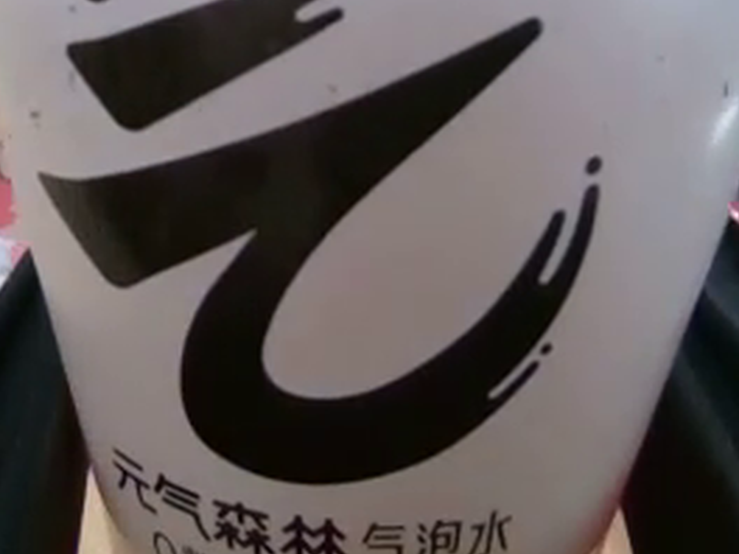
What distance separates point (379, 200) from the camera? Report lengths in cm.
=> 6.5 cm.
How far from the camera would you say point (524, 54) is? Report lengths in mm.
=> 62 mm.
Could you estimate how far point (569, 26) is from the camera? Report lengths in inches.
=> 2.4 in.
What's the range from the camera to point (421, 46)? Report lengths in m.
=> 0.061 m.
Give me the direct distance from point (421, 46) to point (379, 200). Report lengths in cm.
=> 1.1 cm.
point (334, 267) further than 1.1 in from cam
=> Yes.
